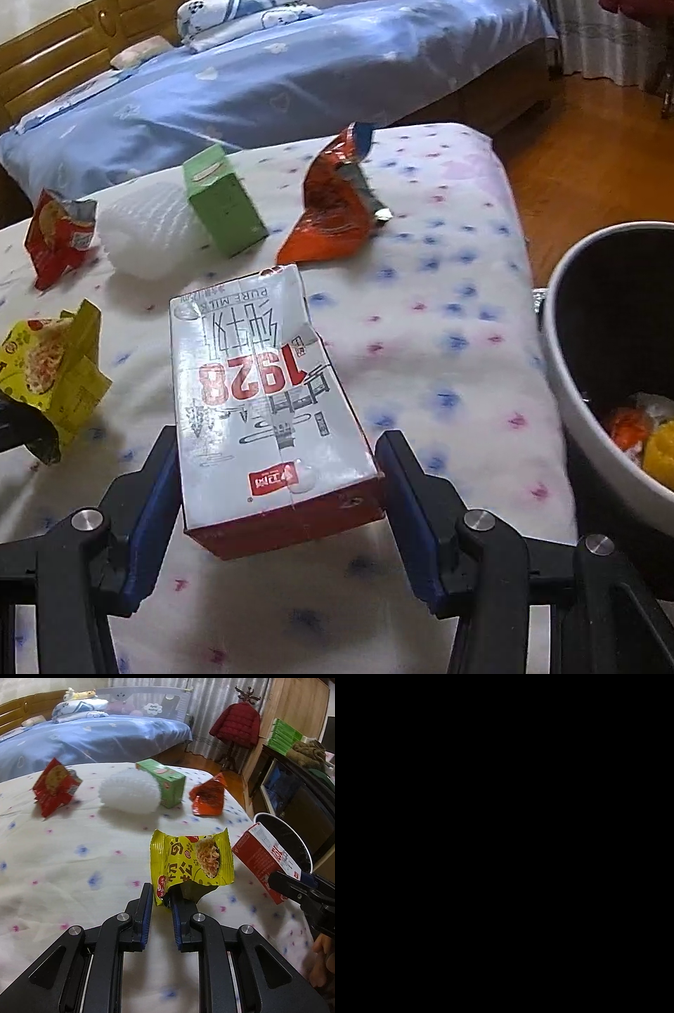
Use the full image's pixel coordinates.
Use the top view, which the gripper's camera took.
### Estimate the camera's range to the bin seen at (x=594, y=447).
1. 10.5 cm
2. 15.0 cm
2

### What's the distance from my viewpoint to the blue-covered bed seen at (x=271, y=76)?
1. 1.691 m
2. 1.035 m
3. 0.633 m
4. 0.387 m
3

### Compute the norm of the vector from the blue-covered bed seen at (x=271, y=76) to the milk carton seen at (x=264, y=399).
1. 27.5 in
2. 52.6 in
1

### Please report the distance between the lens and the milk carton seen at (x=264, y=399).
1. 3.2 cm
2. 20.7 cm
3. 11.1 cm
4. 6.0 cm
3

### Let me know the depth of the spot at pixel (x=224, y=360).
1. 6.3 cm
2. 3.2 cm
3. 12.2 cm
3

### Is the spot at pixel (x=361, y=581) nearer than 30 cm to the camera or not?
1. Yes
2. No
1

